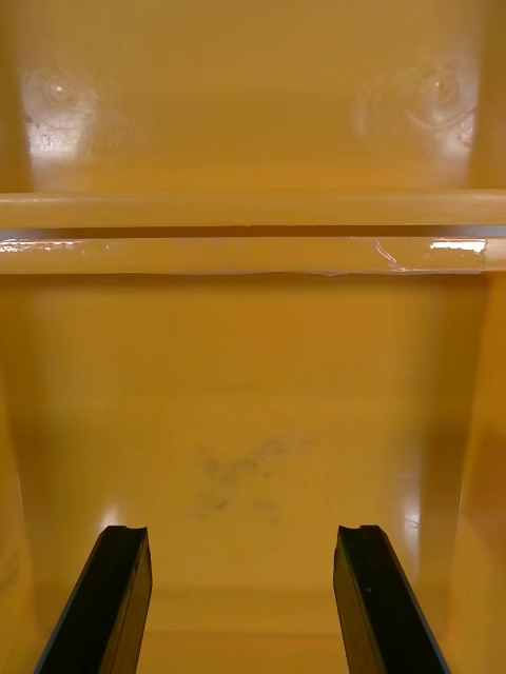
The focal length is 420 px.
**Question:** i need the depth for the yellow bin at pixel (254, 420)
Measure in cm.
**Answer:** ~26.8 centimetres

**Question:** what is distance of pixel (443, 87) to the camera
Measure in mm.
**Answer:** ~222 millimetres

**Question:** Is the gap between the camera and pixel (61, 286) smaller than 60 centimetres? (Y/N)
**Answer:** Y

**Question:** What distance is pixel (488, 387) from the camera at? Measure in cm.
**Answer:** ~25.0 centimetres

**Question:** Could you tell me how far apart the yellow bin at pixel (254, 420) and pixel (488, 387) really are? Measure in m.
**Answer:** ~0.144 metres

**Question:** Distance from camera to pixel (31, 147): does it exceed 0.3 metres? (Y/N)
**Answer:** N

